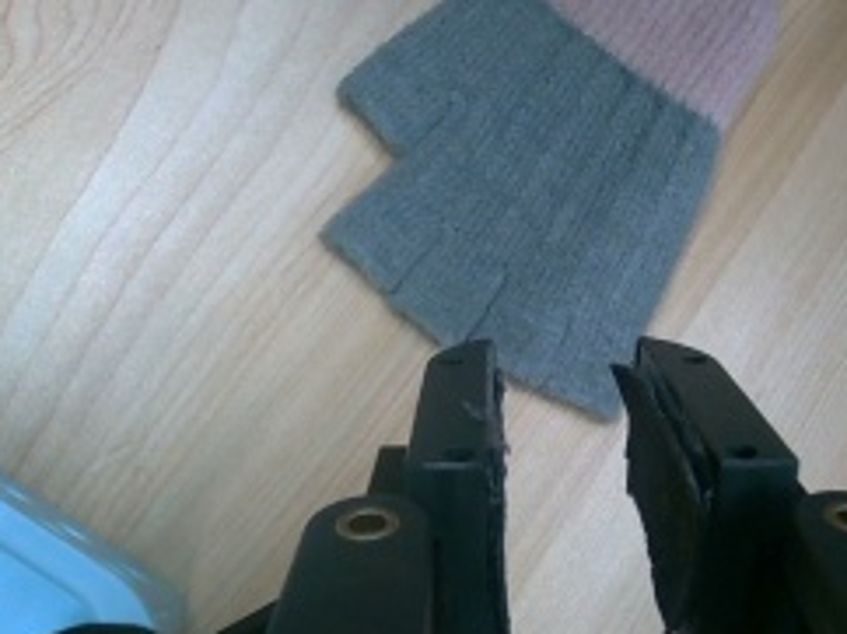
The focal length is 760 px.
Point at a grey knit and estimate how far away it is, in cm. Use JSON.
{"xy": [516, 232], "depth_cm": 21.7}
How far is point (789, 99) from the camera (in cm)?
25.3
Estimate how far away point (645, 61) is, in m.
0.236
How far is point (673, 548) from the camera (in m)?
0.090
